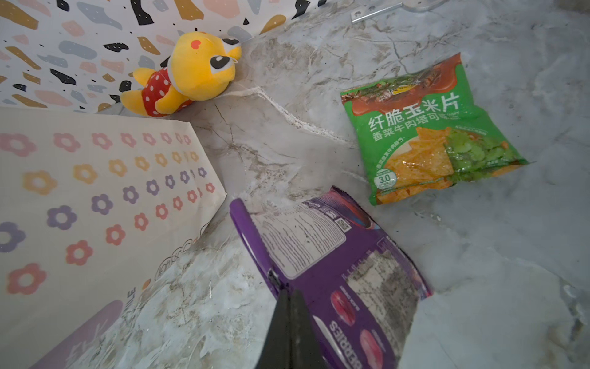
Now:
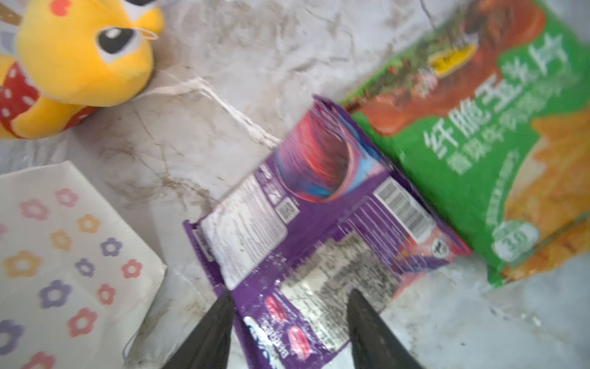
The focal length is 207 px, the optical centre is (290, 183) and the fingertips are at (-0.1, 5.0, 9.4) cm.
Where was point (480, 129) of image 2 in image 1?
[396, 124]
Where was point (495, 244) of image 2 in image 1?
[375, 178]
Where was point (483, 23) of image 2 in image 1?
[426, 76]
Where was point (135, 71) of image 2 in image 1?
[225, 79]
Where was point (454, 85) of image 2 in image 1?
[395, 100]
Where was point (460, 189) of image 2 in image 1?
[372, 148]
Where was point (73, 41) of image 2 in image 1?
[198, 61]
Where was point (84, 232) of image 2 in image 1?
[192, 159]
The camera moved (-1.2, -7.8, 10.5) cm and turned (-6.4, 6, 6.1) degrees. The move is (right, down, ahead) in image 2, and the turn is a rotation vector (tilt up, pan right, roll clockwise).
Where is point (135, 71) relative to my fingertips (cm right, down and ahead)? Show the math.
In image 1: (225, 79)
Lens distortion: small
Without the rotation = (225, 79) rotated by (6.4, -6, -6.1) degrees = (182, 52)
Disparity in x = 182 - 135 = 47 px
Pixels from centre = 182 - 290 = -108 px
Depth = (focal length * move right - pixels from centre * move ahead) / disparity = (207 * (-1.2) - (-108) * 10.5) / 47 = (-248.4 - (-1134)) / 47 = 885.6 / 47 = 18.8 cm
Right of the camera ≈ -14.1 cm
Down from the camera ≈ -9.6 cm
From the fingertips = (right, down, depth) - fingertips = (-14.1, -9.6, 18.8) - (-0.1, 5.0, 9.4) = (-14.0, -14.6, 9.4) cm
Between the fingers? no
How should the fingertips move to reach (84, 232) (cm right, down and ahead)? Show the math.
In image 1: (192, 159)
Lens distortion: small
Without the rotation = (192, 159) rotated by (6.4, -6, -6.1) degrees = (158, 146)
Disparity in y = 146 - 232 = -86 px
Pixels from centre = 146 - 183 = -37 px
Depth = (focal length * move down - pixels from centre * move ahead) / disparity = (207 * (-7.8) - (-37) * 10.5) / (-86) = (-1614.6 - (-388.5)) / (-86) = -1226.1 / (-86) = 14.3 cm
Right of the camera ≈ -14.3 cm
Down from the camera ≈ 3.2 cm
From the fingertips = (right, down, depth) - fingertips = (-14.3, 3.2, 14.3) - (-0.1, 5.0, 9.4) = (-14.2, -1.8, 4.9) cm
Between the fingers? no
